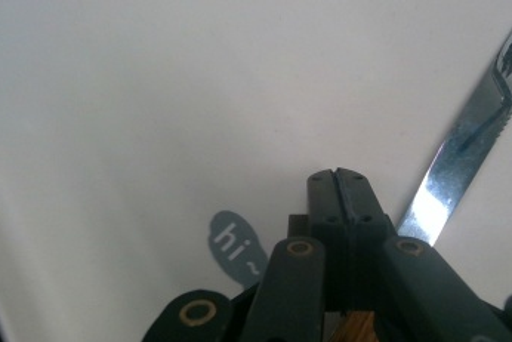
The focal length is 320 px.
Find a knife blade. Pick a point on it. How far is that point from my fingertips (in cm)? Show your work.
Where the fingertips would meet: at (329, 196), depth ~ 11.2 cm
Knife blade: at (481, 119), depth ~ 11.8 cm
Forward = object depth - fingertip depth = 11.8 - 11.2 = 0.6 cm
Right of the fingertips ~ 5.6 cm
Down from the fingertips ~ -2.8 cm
Total distance = sqrt(forward**2 + right**2 + down**2) = sqrt(0.6**2 + 5.6**2 + (-2.8)**2) = 6.3 cm
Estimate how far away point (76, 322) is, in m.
0.13
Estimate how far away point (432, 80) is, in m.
0.12
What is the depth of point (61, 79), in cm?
14.1
